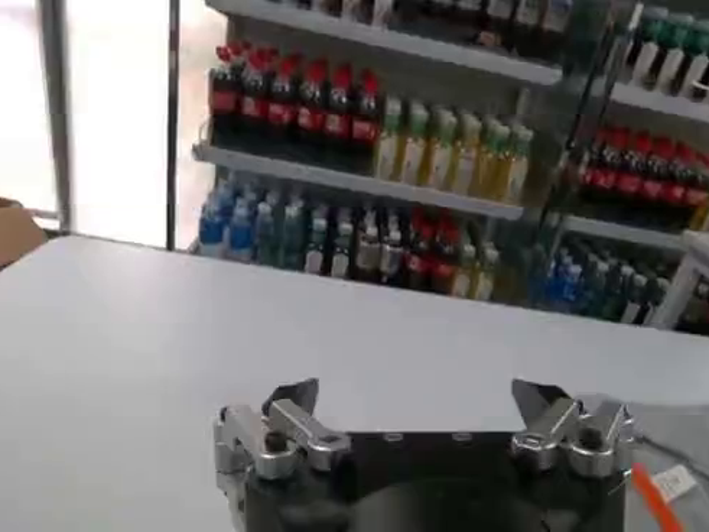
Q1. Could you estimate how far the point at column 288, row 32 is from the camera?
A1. 1453mm

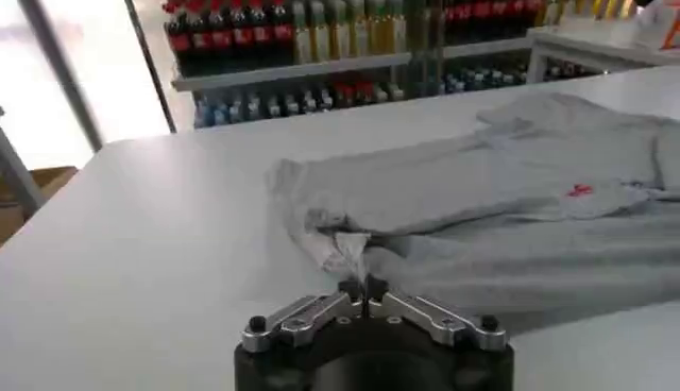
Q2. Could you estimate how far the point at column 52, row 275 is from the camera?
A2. 319mm

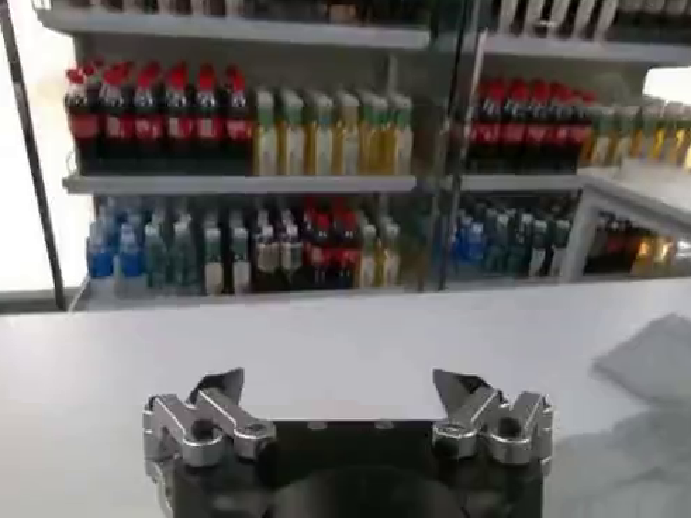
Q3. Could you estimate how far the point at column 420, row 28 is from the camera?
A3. 1187mm

